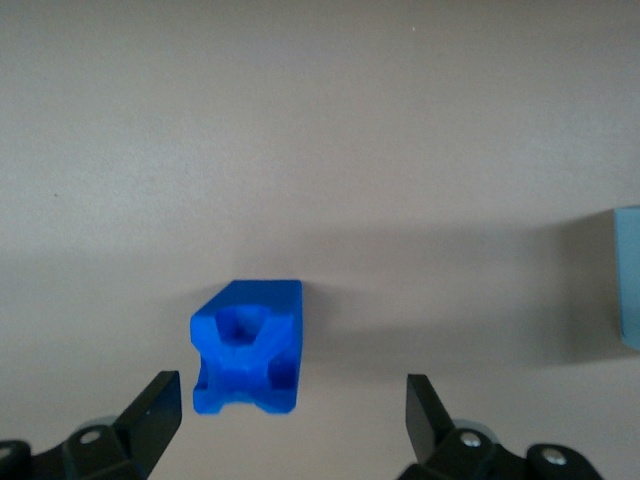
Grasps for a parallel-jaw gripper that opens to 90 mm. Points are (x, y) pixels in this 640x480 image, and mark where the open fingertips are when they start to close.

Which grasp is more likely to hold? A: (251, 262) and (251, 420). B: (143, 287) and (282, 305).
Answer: A

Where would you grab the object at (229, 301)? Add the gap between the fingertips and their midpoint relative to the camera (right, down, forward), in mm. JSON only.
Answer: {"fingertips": [[182, 344], [322, 344]], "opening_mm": 68, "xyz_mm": [-35, 51, 189]}

